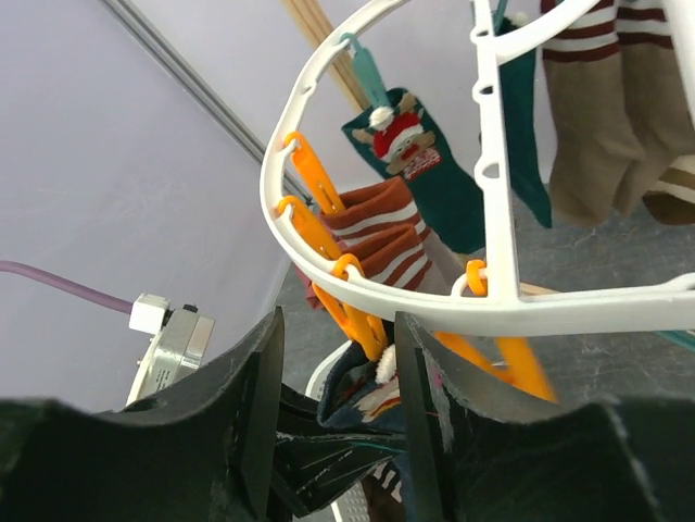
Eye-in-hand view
Please report the distance between the lens and the surface at x=168, y=339. Report lengths in centimeters. Round it.
Answer:
22 centimeters from the camera.
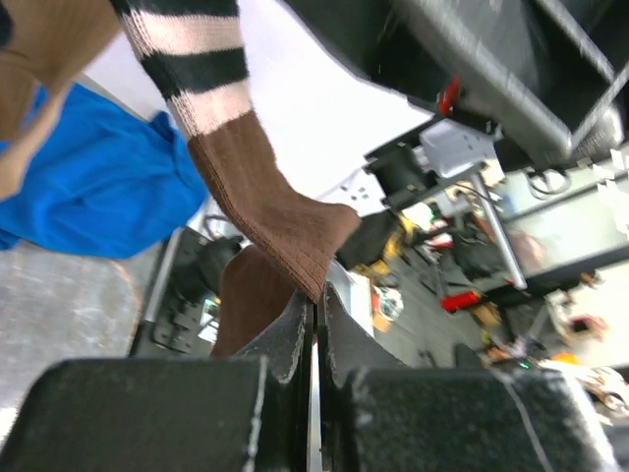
Please report the distance between the lens and the surface at x=570, y=424. Report lengths in centimeters. Round it.
Answer:
3 centimeters from the camera.
